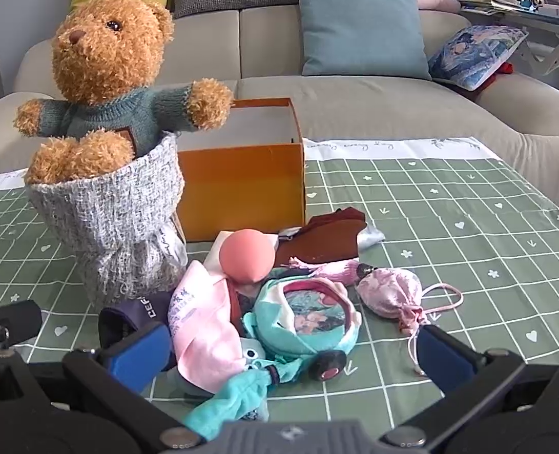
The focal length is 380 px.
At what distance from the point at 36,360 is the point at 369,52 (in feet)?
3.995

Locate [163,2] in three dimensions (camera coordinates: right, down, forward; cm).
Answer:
(-45.1, -85.6, 124.1)

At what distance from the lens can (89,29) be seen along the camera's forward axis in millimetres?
253

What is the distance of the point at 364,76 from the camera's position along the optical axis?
1139 mm

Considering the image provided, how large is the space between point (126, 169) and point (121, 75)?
0.294 feet

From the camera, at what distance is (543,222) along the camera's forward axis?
462 mm

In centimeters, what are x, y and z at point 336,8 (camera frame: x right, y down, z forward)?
(18.7, -74.0, 114.3)

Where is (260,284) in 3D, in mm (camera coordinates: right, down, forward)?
(-18, 55, 362)

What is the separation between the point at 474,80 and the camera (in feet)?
3.334

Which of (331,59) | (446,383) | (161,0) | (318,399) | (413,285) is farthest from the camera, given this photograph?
(161,0)

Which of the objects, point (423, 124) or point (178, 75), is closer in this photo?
point (423, 124)

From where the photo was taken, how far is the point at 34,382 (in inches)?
2.85

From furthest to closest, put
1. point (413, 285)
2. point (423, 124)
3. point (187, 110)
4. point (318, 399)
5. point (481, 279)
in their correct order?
point (423, 124) → point (481, 279) → point (413, 285) → point (187, 110) → point (318, 399)

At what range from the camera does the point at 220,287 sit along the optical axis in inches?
13.01

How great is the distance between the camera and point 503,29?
998 millimetres

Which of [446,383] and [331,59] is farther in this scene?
[331,59]

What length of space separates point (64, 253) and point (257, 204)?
26.4 cm

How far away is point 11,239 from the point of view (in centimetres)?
48.1

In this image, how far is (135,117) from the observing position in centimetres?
29.9

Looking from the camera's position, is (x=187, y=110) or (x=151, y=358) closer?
(x=151, y=358)

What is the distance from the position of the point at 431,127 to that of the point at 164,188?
692mm

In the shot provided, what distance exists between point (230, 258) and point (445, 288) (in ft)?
0.725

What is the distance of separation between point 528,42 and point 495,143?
89.1 centimetres
